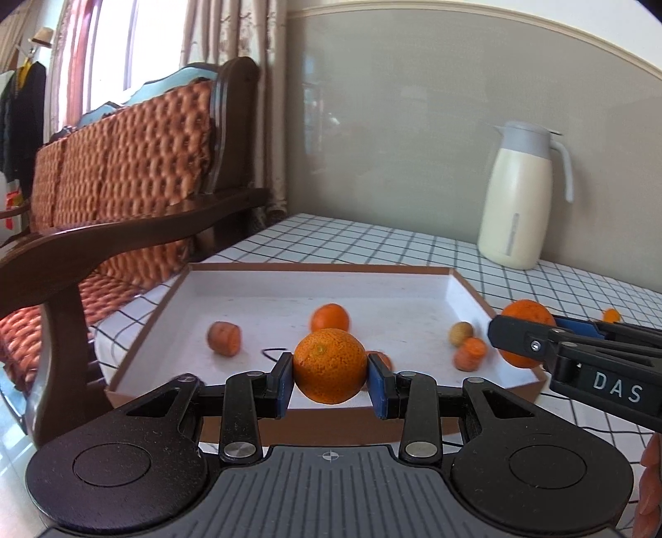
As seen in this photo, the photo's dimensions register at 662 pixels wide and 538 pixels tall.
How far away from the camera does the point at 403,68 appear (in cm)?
55.6

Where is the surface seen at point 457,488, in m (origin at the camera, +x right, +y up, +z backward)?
(0.025, -0.039, -0.047)

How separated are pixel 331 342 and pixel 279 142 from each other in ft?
2.282

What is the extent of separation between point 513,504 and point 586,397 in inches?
3.02

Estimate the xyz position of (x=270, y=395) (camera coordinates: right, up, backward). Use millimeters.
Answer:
(-21, -37, -100)

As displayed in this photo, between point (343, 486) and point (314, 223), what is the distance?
2.169ft

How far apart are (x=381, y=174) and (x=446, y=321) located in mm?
452

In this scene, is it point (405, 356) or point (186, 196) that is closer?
point (405, 356)

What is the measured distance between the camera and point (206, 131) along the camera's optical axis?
587 mm

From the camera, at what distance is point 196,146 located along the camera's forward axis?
595 mm

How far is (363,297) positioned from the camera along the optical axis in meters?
0.381

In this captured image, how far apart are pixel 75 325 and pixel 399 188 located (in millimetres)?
691

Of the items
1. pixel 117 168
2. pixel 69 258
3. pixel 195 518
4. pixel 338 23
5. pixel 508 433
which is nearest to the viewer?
pixel 195 518

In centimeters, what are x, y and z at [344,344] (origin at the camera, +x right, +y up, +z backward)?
(0.6, -2.6, -13.8)

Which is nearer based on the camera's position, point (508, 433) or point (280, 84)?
point (508, 433)

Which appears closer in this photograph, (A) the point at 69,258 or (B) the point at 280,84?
(A) the point at 69,258

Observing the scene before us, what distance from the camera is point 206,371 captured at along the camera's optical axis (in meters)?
0.259

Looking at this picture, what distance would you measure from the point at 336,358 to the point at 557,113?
28.05 inches

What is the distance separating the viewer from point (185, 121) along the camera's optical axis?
1.957 ft

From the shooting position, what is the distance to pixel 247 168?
72.4 cm

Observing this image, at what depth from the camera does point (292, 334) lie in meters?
0.313

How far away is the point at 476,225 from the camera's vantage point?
637mm

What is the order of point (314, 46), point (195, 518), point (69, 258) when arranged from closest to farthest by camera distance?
1. point (195, 518)
2. point (69, 258)
3. point (314, 46)
